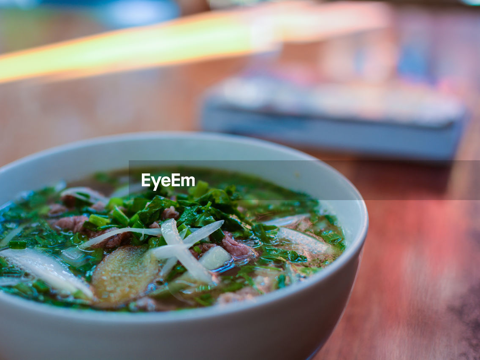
depth of the sliced white onion located at [47, 269]
A. 46.2 cm
B. 69.0 cm
C. 103.0 cm
D. 31.0 cm

D.

depth of the slice of beef located at [80, 228]
A. 56.9 cm
B. 94.3 cm
C. 34.3 cm

C.

How far from the slice of beef located at [80, 228] is the sliced white onion located at [47, 269]?
A. 5.7 cm
B. 3.7 cm

B.

